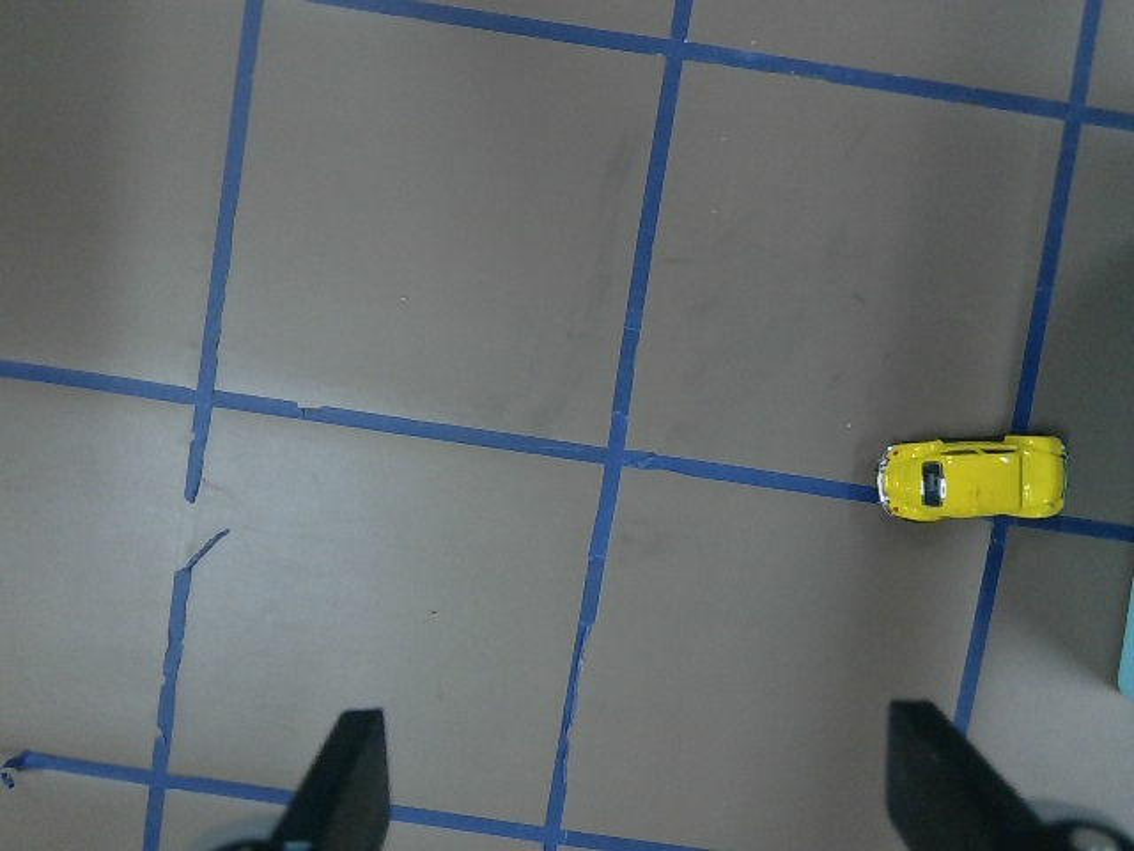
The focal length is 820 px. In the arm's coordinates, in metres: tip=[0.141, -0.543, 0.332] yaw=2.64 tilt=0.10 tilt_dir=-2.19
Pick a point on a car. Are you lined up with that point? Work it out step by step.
Car: at (934, 479)
Where the gripper would land: (587, 513)
Offset right in the image ≈ 0.196 m
Offset up in the image ≈ 0.019 m
Image right, in the arm's axes = (cos(yaw), sin(yaw)) = (cos(2.64), sin(2.64)) = (-0.877, 0.481)
Image up, in the arm's axes = (-sin(yaw), cos(yaw)) = (-0.481, -0.877)
Move = offset right × image right + offset up × image up = 0.196 × (-0.877, 0.481) + 0.019 × (-0.481, -0.877) = (-0.181, 0.078) m
Target = tip + move = (0.141, -0.543) + (-0.181, 0.078) = (-0.040, -0.465) m
Distance to move = √((-0.181)² + 0.078²) = 0.197 m
Lined up (within 0.02 m)? 0.197 ≥ 0.02, so no
